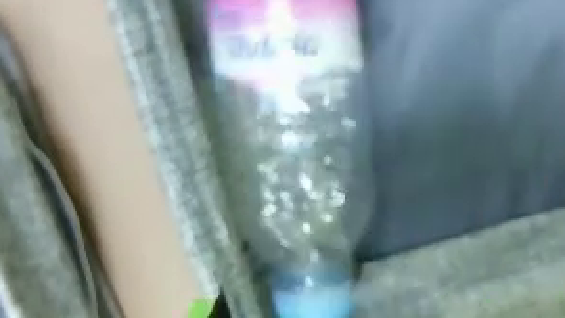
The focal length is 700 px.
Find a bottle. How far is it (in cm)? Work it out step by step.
Location: (288, 112)
Edges: (214, 108), (363, 97)
Size in pixels = sqrt((363 - 214)^2 + (108 - 97)^2) = 149 px
Actual size ≈ 5.9 cm
Depth = focal length * actual size / size in pixels = 700 * 5.9 / 149 = 27.7 cm
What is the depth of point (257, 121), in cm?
26.6
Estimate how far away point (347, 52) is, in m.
0.269
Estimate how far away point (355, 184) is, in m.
0.281
